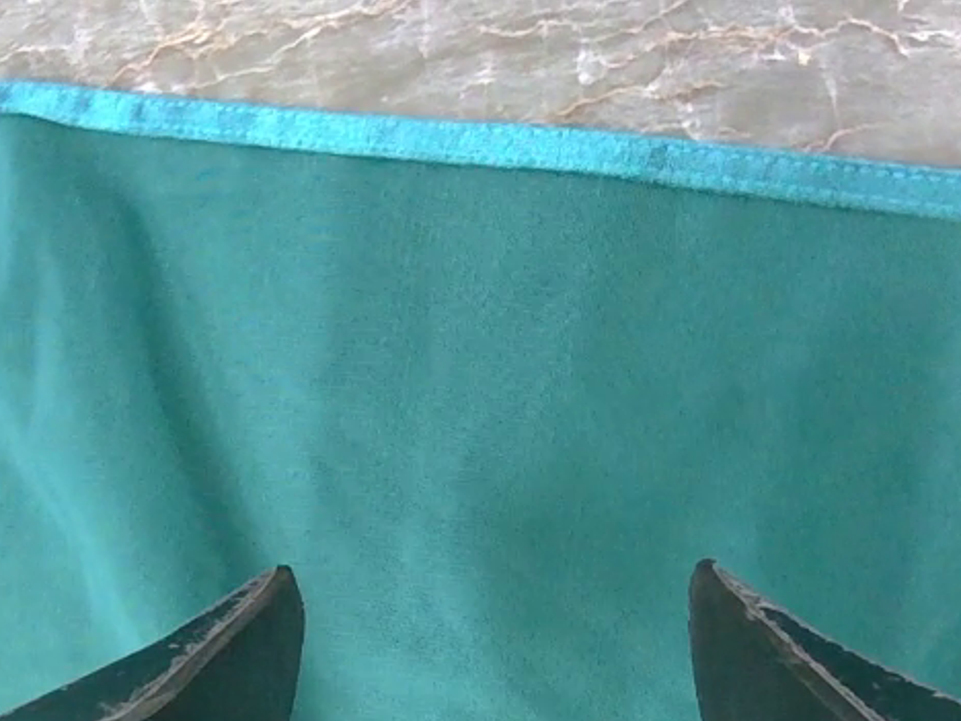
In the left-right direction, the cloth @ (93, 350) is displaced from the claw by 9.7 cm left.
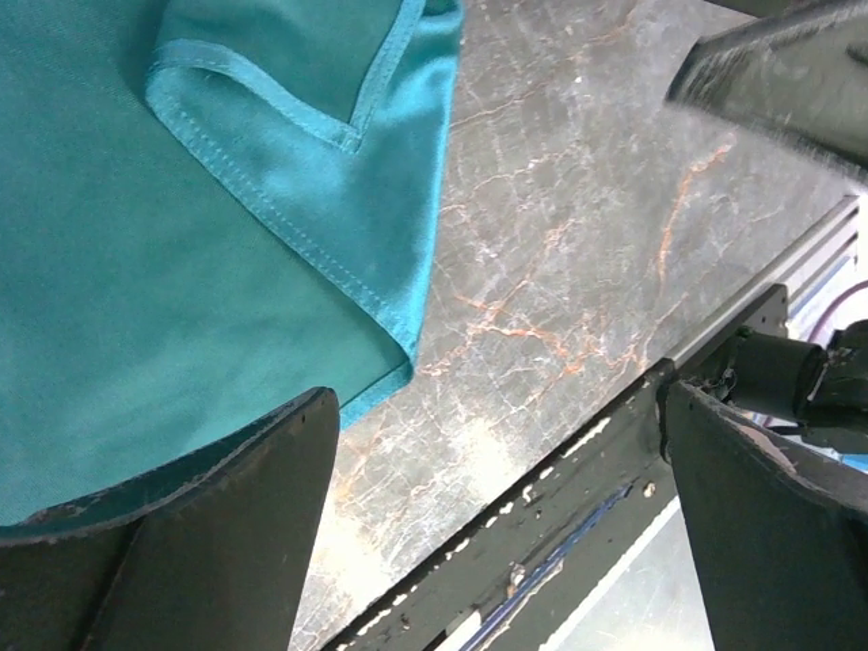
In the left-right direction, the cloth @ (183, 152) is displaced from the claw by 10.2 cm left.
